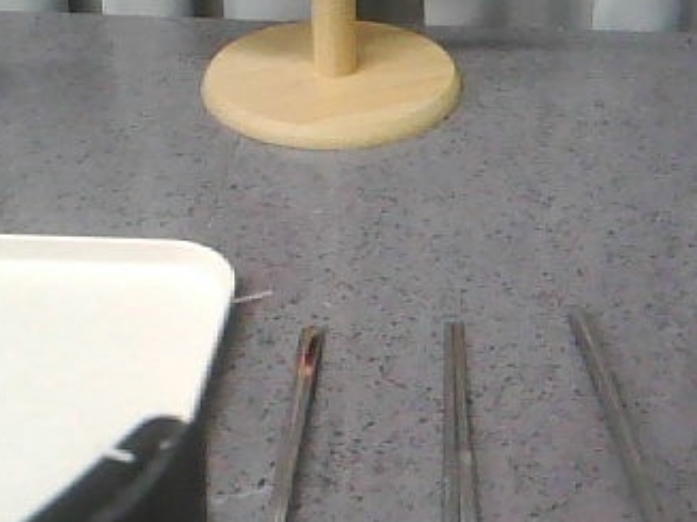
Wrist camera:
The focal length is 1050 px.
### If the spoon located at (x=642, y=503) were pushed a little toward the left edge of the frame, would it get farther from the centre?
no

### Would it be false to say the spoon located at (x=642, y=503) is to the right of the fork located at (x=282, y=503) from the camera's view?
no

